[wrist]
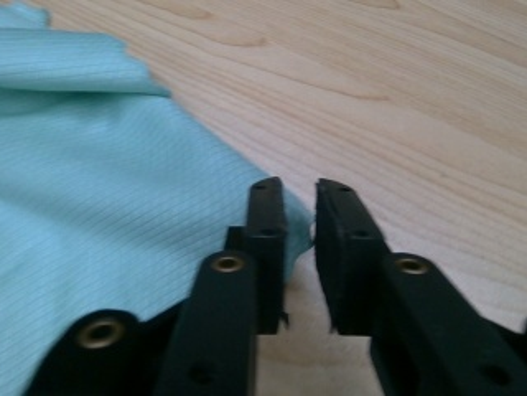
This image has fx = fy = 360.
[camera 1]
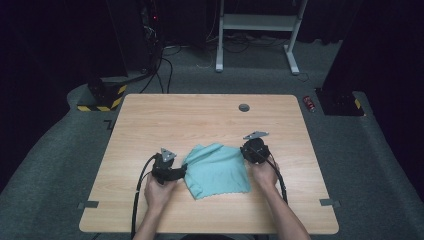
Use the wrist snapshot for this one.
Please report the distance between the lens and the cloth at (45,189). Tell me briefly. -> Somewhere near 0.115m.
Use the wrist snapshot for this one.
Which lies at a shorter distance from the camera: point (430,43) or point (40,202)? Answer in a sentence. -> Point (40,202) is closer to the camera.
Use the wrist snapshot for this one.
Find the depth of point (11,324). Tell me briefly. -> About 0.119m.
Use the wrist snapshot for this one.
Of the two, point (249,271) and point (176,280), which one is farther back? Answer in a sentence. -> My answer is point (176,280).
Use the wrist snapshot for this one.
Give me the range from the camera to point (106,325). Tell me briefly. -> About 0.059m from the camera.
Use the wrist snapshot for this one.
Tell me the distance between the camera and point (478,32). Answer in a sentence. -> It's roughly 0.183m from the lens.
